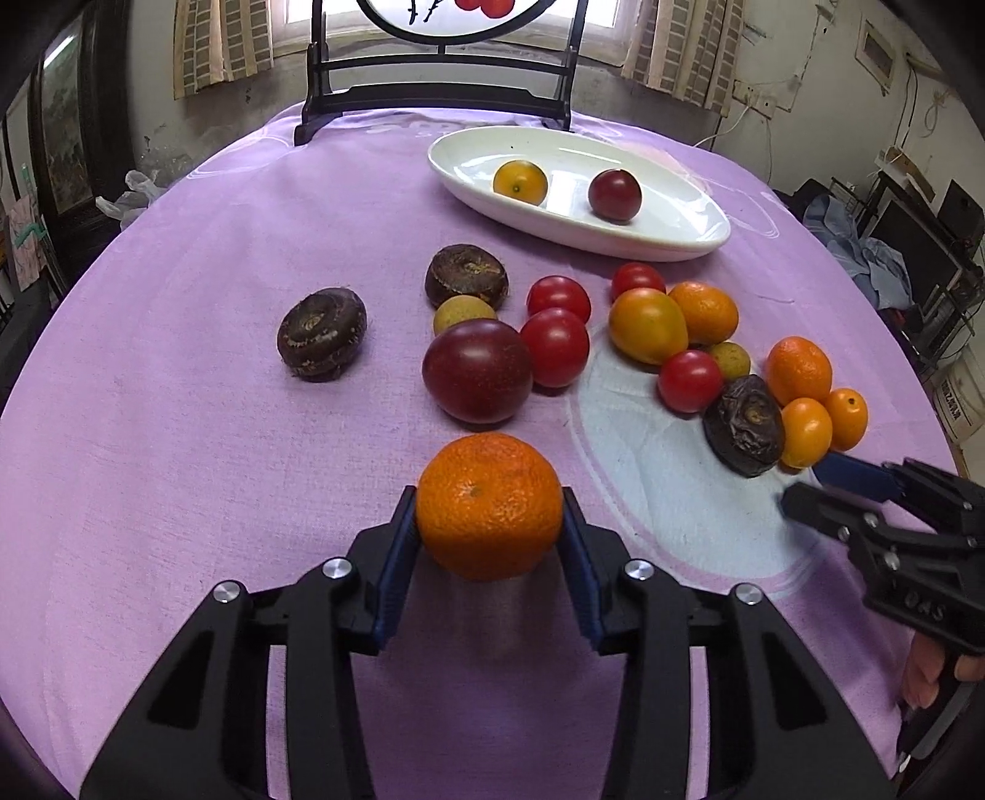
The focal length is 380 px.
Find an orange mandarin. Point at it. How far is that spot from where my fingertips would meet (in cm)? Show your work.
Where the fingertips would meet: pixel (486, 504), depth ≈ 13.1 cm
Orange mandarin: pixel (490, 505), depth ≈ 9.6 cm
Forward = object depth − fingertip depth = 9.6 − 13.1 = -3.5 cm
Right of the fingertips ≈ 0.1 cm
Down from the fingertips ≈ -0.9 cm
Distance = √(forward² + right² + down²) = √((-3.5)² + 0.1² + (-0.9)²) = 3.6 cm
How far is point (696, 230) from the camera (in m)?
0.264
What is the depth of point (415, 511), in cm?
10.6
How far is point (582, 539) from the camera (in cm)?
9.2
